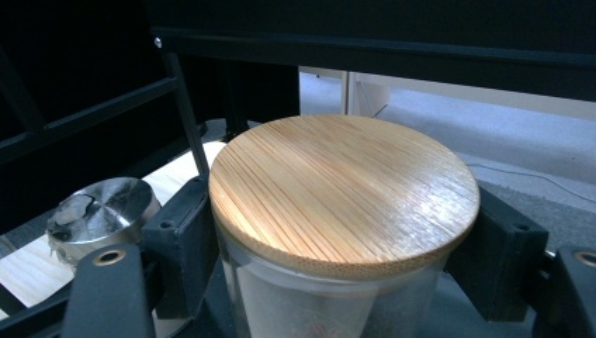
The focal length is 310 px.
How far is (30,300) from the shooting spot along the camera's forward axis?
10.08 inches

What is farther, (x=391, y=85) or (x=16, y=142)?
(x=391, y=85)

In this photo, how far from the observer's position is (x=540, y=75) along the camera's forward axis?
0.150 meters

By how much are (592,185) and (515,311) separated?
5.965 ft

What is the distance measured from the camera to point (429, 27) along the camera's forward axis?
6.39 inches

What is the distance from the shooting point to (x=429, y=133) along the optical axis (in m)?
1.823

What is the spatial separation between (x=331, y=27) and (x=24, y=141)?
0.212 meters

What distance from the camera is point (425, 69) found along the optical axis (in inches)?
6.93

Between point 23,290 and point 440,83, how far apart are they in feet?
4.771

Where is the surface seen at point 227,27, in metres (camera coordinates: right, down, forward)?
(-0.053, -0.106, 0.228)

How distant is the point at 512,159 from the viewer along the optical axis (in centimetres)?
156.6

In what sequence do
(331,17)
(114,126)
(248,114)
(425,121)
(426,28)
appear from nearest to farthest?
(426,28) < (331,17) < (114,126) < (248,114) < (425,121)

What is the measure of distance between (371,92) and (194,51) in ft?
5.499

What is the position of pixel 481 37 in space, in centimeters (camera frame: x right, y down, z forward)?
(9.3, -6.6, 15.3)

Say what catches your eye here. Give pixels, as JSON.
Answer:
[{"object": "glass jar", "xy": [345, 183]}]

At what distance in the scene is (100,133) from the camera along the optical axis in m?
1.012

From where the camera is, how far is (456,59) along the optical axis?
16.5 centimetres

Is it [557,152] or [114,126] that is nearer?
[114,126]
